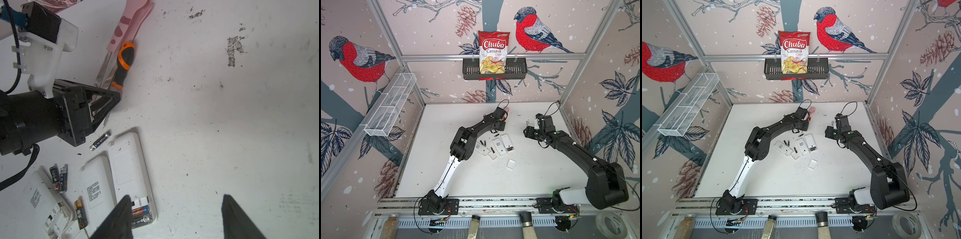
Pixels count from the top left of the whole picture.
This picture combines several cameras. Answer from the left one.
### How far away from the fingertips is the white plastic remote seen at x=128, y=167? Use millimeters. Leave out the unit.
155

